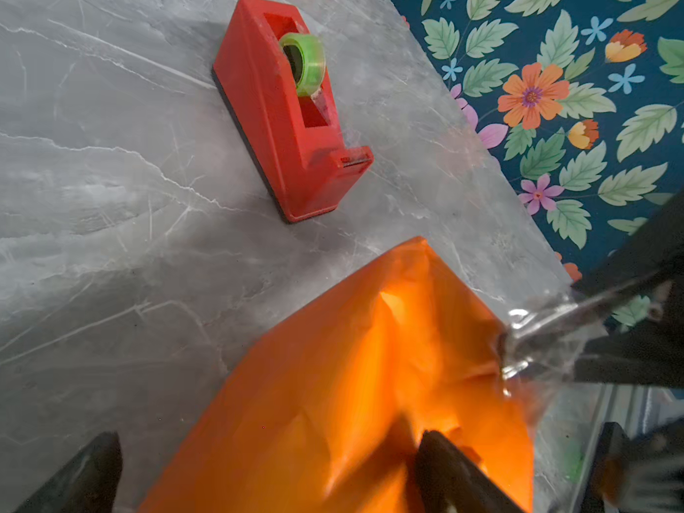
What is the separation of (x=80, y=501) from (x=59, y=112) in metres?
0.220

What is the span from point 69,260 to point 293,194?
15.3cm

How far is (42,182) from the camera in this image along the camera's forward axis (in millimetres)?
162

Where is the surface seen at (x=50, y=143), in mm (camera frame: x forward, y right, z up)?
(172, -178, 65)

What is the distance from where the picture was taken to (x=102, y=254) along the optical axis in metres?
0.169

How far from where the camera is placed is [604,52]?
553 millimetres

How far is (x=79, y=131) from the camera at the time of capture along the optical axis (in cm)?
18.5

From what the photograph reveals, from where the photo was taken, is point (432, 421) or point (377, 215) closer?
point (432, 421)

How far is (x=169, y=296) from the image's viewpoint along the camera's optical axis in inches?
7.31

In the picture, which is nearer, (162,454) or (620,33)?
(162,454)

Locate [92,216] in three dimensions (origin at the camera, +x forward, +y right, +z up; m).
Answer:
(0.173, -0.149, 0.023)

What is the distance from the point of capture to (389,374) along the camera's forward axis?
0.319 ft

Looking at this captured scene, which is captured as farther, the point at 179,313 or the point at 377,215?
the point at 377,215

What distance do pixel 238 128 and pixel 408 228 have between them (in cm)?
19.4

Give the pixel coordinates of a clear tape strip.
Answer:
[543,333]

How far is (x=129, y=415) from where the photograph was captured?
0.152 m

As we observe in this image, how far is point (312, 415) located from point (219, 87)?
278 mm

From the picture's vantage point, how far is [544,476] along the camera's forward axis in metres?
0.368
